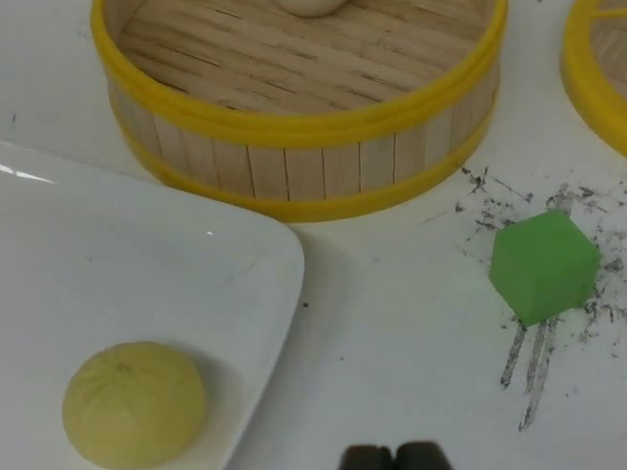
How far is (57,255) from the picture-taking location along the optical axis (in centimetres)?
43.6

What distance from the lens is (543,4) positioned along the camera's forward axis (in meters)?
0.572

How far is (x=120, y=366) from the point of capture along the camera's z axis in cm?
34.0

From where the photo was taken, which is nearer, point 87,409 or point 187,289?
point 87,409

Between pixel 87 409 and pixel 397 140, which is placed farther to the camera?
pixel 397 140

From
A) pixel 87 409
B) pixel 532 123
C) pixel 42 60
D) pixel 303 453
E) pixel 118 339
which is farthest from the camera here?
pixel 42 60

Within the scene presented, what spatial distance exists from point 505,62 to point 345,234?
0.171 m

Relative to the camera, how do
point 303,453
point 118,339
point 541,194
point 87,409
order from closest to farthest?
point 87,409 → point 303,453 → point 118,339 → point 541,194

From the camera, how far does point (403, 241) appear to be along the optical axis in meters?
0.437

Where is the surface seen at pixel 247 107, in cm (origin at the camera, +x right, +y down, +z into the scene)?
(-3.4, -6.7, 45.9)

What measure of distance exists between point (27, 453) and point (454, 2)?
346 mm

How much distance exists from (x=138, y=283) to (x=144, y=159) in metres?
0.082

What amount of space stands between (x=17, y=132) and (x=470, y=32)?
26.3 centimetres

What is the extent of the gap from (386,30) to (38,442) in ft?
0.976

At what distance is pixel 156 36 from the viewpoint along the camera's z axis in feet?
1.638

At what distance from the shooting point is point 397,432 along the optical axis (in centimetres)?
36.3

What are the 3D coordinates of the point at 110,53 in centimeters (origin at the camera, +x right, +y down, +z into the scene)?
(-10.0, -8.9, 44.1)

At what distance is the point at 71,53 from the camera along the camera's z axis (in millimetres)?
555

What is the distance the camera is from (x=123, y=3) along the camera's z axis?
1.627ft

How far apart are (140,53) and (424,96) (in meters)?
0.169

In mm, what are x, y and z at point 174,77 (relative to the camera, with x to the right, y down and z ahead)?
(-75, -85, 479)

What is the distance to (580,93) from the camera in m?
0.487

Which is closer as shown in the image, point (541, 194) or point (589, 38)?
point (541, 194)
